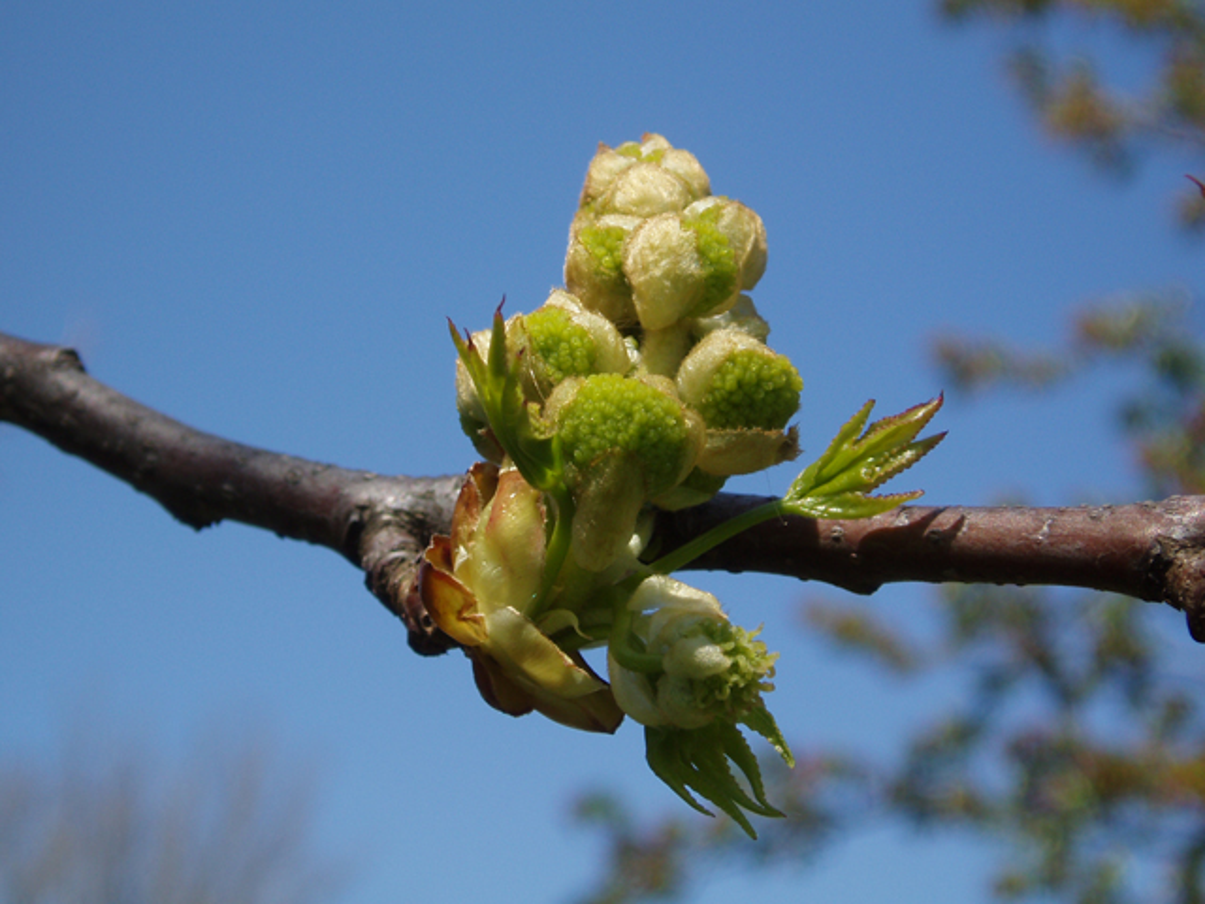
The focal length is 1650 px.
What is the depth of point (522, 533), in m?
0.083
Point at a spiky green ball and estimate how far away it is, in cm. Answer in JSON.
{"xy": [626, 428], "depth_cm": 8.0}
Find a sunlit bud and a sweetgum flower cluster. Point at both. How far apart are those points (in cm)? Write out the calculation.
Sunlit bud: at (501, 605), depth ≈ 8.3 cm
Sweetgum flower cluster: at (624, 458), depth ≈ 8.0 cm
Gap in the image plane ≈ 1.0 cm
Depth gap = 8.3 - 8.0 = 0.3 cm
Total distance = √(gap in the image plane² + depth gap²) = √(1.0² + 0.3²) = 1.0 cm
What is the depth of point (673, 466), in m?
0.082
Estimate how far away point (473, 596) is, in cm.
8.3
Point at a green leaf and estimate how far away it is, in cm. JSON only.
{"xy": [511, 409], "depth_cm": 8.0}
